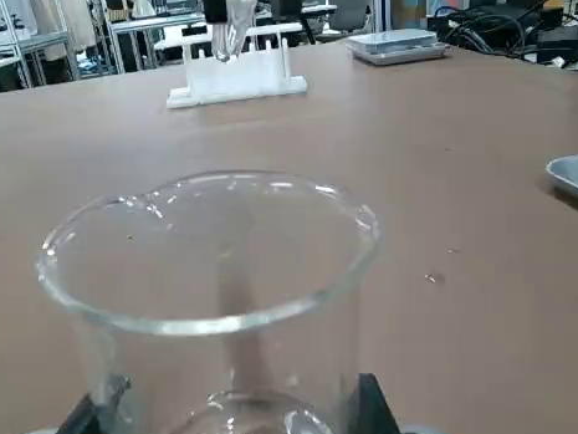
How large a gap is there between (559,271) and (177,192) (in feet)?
0.658

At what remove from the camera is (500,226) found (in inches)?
11.96

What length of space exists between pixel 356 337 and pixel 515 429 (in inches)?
2.88

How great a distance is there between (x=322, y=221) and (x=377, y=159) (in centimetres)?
29.4

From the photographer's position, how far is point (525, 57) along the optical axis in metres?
0.832

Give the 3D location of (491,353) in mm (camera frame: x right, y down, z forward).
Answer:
(85, 58, 206)

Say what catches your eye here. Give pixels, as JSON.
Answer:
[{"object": "beaker", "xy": [210, 290]}]

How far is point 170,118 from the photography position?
27.18 inches

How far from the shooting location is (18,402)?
20.5 cm

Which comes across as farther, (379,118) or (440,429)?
(379,118)

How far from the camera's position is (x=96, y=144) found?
602 millimetres

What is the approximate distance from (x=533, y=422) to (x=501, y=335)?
0.047 metres

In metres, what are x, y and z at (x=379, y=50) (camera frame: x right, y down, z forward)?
(0.168, -0.309, 0.899)

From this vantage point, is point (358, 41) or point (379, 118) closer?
point (379, 118)

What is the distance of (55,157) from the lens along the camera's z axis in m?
0.573

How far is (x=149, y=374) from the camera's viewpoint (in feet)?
0.394

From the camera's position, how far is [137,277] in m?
0.167

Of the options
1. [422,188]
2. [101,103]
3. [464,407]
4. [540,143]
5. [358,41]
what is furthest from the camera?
[358,41]
